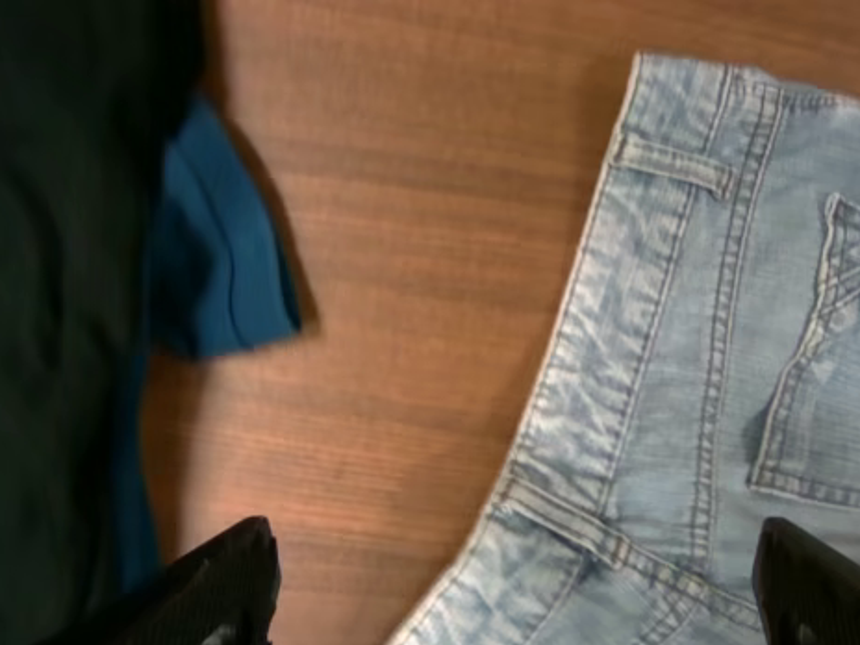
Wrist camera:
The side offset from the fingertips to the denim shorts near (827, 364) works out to fourteen centimetres to the right.
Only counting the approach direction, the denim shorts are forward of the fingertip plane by seventeen centimetres.
